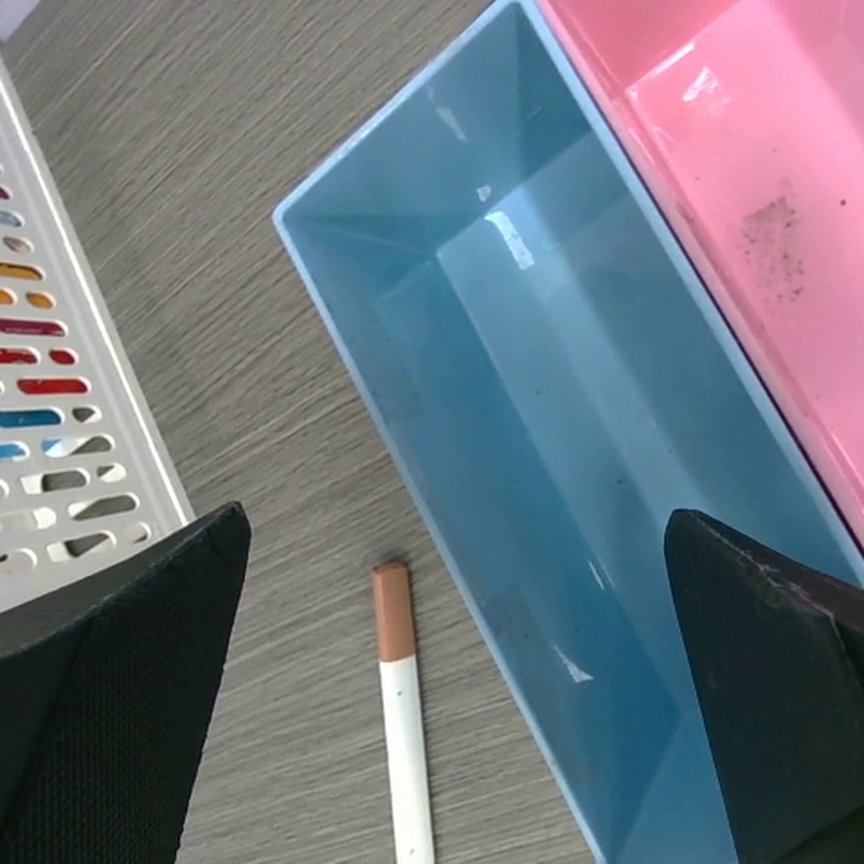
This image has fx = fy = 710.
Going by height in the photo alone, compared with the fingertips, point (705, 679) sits lower.
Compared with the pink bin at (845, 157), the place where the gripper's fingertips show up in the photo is lower.
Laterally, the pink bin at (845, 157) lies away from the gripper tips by 9 cm to the right.
